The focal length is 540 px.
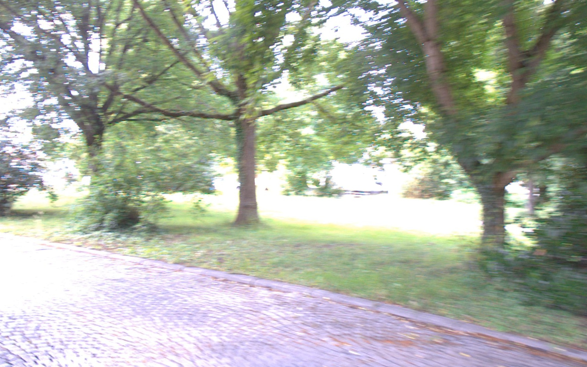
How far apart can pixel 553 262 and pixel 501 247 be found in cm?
62

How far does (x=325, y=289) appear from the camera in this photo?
6995 millimetres

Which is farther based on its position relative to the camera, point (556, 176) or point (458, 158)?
point (458, 158)

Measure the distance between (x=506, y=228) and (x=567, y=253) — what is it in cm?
193

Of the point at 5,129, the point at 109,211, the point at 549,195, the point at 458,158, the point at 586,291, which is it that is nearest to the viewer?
the point at 586,291

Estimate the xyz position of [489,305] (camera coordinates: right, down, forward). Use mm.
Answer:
(2182, 1295, 5983)

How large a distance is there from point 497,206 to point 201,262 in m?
4.74

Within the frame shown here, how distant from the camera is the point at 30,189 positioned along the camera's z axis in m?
16.0

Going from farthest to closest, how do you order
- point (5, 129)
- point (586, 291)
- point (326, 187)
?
point (326, 187)
point (5, 129)
point (586, 291)

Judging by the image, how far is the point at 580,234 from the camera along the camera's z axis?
5.94 m

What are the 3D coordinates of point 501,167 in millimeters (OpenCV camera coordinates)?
(2431, -182, 6273)

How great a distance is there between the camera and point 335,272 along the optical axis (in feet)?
25.7

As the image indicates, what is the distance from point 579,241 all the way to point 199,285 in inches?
188

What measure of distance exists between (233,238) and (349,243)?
2.54 m

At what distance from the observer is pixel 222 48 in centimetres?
693

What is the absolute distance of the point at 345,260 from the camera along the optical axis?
8864mm

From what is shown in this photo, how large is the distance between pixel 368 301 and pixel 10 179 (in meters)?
13.2

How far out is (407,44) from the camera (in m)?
7.92

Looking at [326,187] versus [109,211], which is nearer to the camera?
[109,211]

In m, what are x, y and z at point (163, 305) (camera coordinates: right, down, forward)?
(-1.55, 1.38, 6.39)

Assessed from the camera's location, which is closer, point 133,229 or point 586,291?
point 586,291

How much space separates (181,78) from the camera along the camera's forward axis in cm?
2430

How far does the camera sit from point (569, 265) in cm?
633
